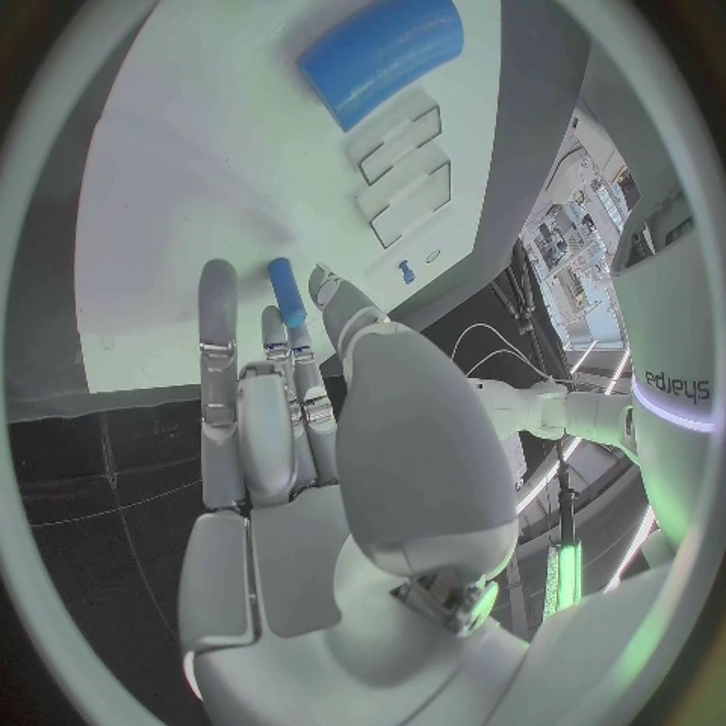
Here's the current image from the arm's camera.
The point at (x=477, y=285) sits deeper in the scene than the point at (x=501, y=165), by 40.2 cm.
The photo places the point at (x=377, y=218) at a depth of 12.7 cm.
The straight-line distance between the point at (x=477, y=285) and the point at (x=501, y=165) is 45.8 cm.
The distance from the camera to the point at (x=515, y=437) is 97.3 cm.
